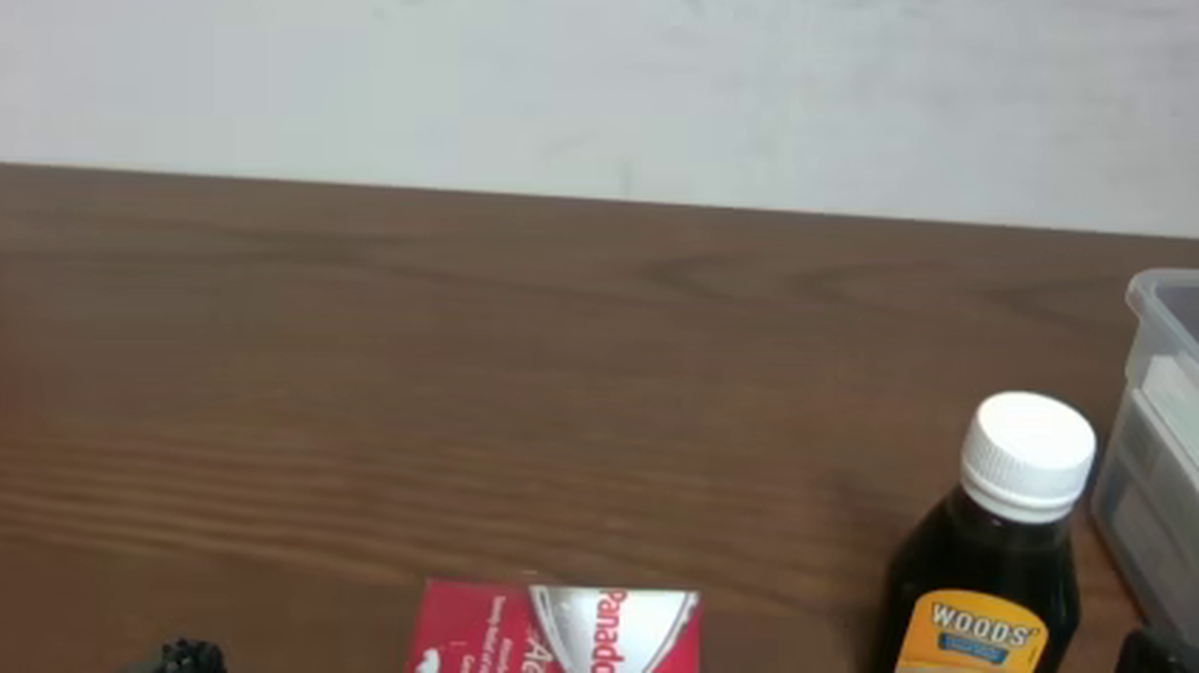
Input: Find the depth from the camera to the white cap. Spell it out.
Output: Twenty-three centimetres.
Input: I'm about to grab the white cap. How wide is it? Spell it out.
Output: Three centimetres.
